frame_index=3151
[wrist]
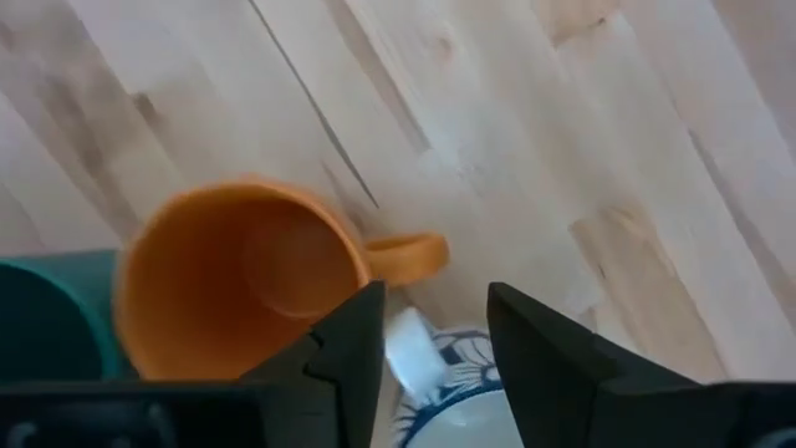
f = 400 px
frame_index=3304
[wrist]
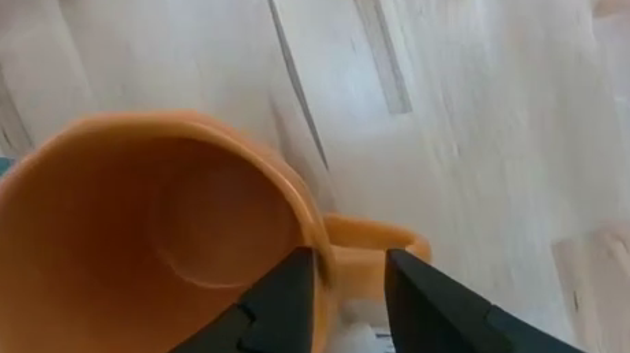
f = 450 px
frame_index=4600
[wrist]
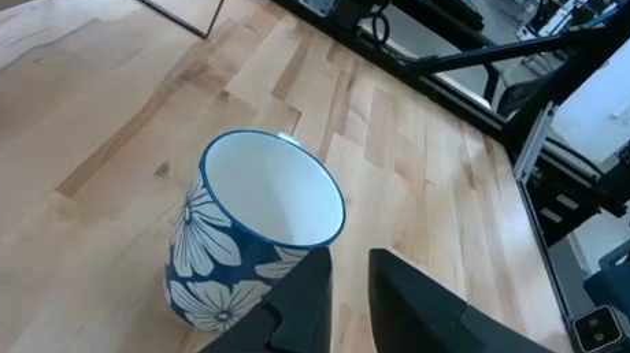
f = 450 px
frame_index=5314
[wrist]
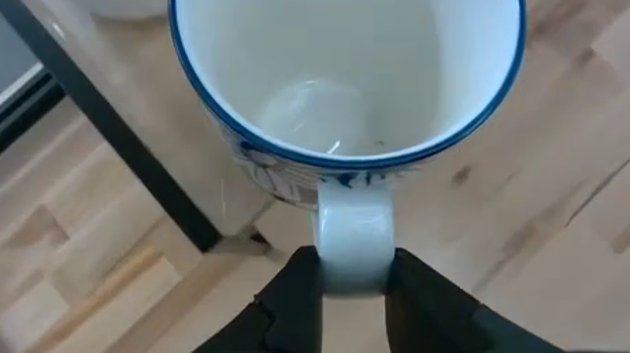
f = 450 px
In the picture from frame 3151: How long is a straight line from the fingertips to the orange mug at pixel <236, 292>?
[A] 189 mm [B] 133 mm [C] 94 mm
[B] 133 mm
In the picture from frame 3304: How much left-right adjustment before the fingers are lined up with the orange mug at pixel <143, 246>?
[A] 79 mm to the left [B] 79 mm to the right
[A] 79 mm to the left
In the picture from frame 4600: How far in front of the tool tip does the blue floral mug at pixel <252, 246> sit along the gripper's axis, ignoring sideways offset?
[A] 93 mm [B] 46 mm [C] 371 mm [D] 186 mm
[A] 93 mm
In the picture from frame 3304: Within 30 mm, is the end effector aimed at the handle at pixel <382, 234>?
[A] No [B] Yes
[B] Yes
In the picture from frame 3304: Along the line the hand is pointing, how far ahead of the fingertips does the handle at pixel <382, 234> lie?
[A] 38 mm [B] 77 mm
[A] 38 mm
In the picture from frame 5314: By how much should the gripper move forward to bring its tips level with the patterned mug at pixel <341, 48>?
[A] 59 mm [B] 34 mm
[A] 59 mm
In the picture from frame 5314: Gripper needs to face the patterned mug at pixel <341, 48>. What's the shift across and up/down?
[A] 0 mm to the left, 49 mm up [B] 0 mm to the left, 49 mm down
[A] 0 mm to the left, 49 mm up
